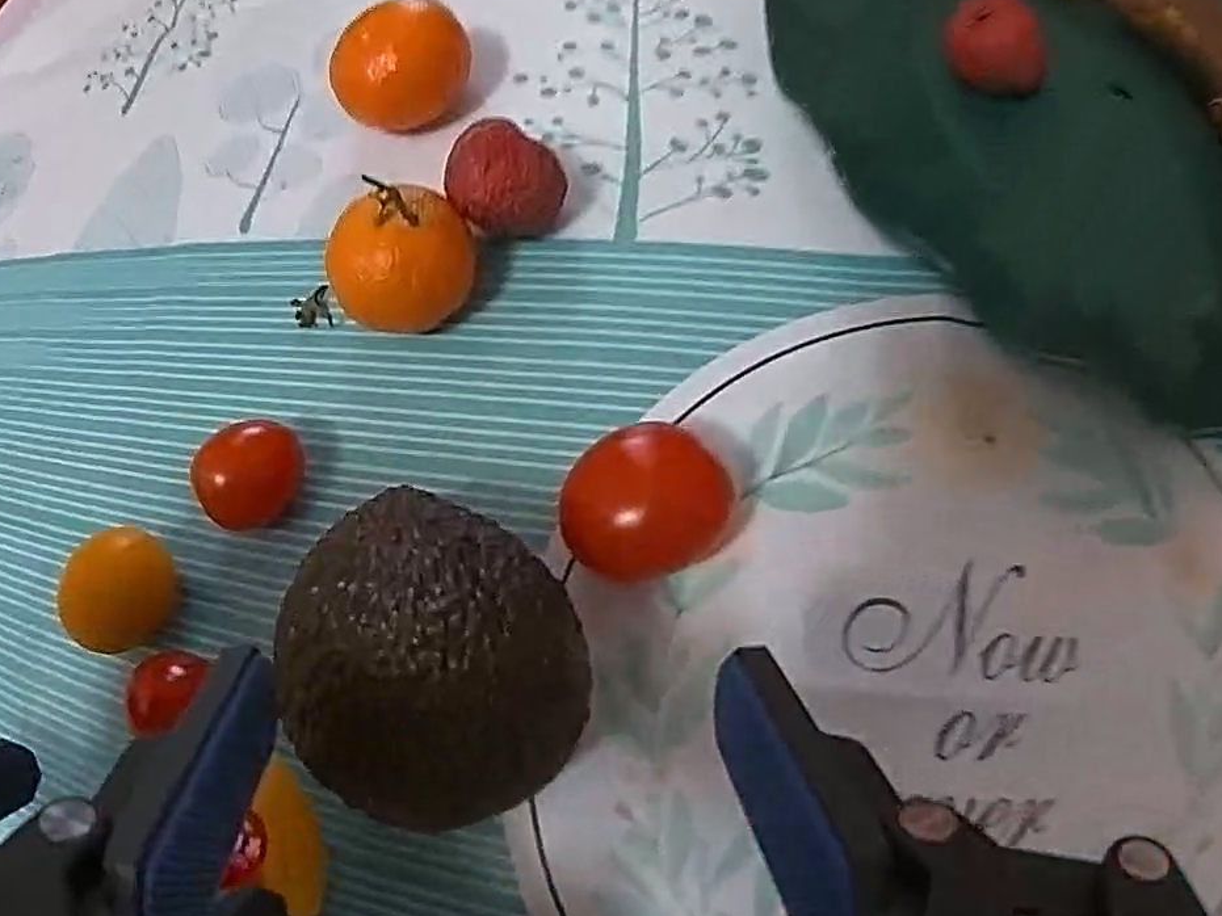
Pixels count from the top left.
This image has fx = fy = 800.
Imagine walking toward the camera from a point far beyond both objects along its line of sight. Which would you reach first, the dark rough avocado or the orange fruit @ (x=400, y=62)?
(A) the dark rough avocado
(B) the orange fruit

B

If the photo were flipped vertically, which side would the plate @ (x=1086, y=210) be on, left or right?
(A) left
(B) right

B

Is it false that the orange fruit @ (x=400, y=62) is closer to the camera than the dark rough avocado?
(A) yes
(B) no

A

